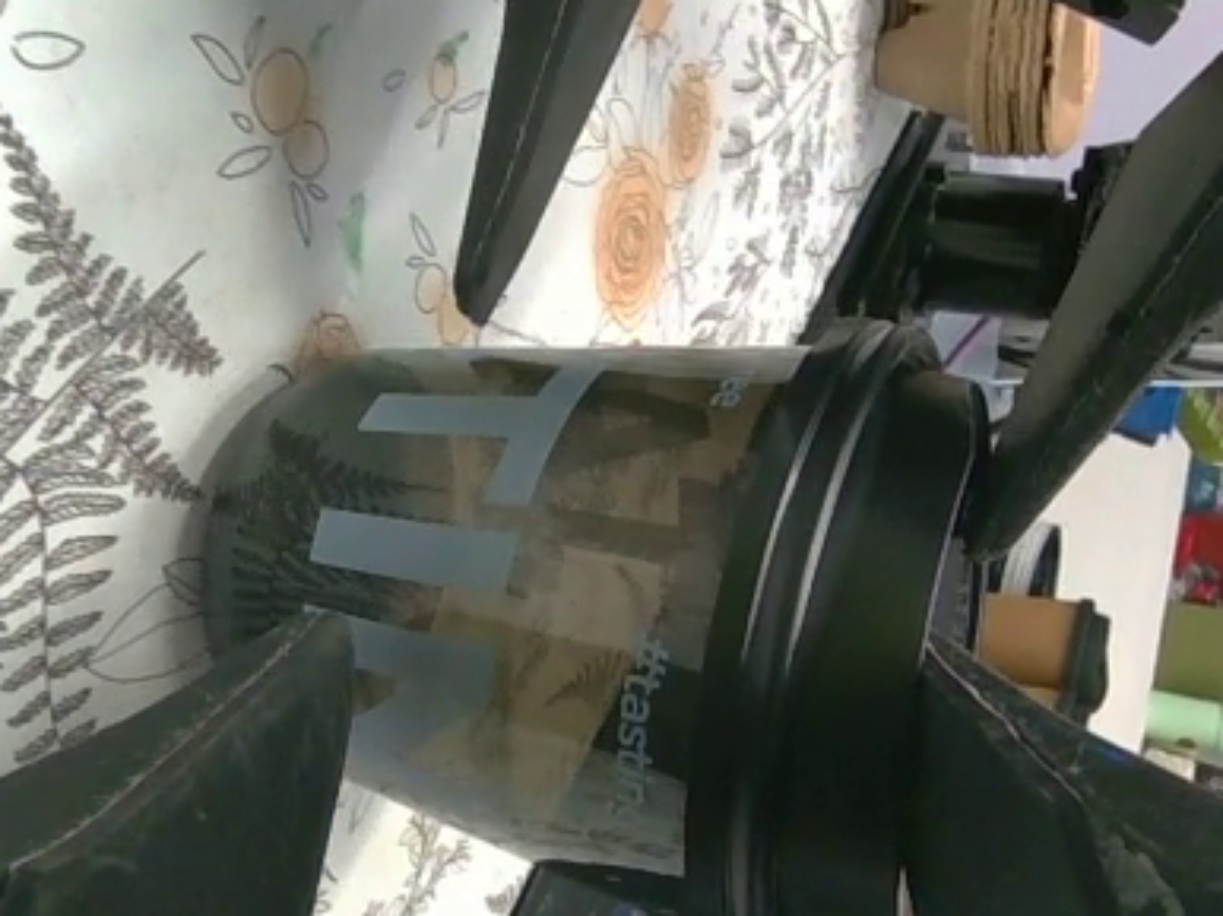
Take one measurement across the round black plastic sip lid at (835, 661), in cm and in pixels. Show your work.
True size ≈ 2.1 cm
Edge pixels: (712, 641), (918, 675)
Apparent size = √((918 - 712)² + (675 - 641)²) = 209 px
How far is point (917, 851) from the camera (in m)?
0.128
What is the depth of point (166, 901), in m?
0.091
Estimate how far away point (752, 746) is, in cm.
13.0
